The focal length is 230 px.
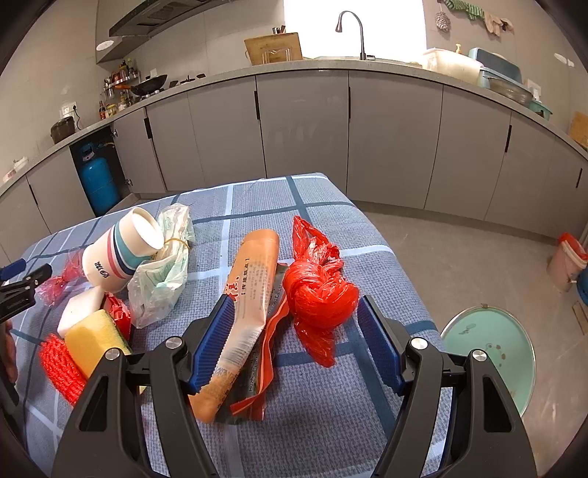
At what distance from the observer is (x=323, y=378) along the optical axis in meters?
0.14

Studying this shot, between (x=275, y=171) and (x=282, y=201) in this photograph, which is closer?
(x=282, y=201)

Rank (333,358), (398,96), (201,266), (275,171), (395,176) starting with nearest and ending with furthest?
(333,358) → (201,266) → (398,96) → (395,176) → (275,171)

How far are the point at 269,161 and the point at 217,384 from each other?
3.752ft

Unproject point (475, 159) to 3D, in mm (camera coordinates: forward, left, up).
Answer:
(790, -884, 400)

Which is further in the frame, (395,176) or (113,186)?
(113,186)

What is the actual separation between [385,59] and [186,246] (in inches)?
62.31

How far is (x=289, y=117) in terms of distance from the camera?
0.95m

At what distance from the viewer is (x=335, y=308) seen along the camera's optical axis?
13.8 centimetres

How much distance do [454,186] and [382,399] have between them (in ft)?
3.82

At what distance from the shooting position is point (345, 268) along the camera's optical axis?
0.747 ft

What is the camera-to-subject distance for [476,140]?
732 mm

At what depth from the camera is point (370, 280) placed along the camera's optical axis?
21.2 centimetres

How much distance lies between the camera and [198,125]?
42.55 inches

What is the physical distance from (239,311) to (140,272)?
103mm

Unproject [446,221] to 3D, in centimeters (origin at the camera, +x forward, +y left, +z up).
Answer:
(105.9, -85.1, 11.3)

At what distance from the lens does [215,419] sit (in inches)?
4.64

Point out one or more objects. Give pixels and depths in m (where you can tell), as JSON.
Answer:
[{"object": "white foam block", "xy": [79, 311]}, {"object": "yellow sponge", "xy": [96, 339]}, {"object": "orange snack packet", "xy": [244, 305], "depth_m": 0.164}, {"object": "striped paper cup", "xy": [117, 253], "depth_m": 0.171}, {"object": "crumpled pale plastic bag", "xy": [161, 272], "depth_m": 0.187}, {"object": "pale green basin", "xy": [493, 349]}]
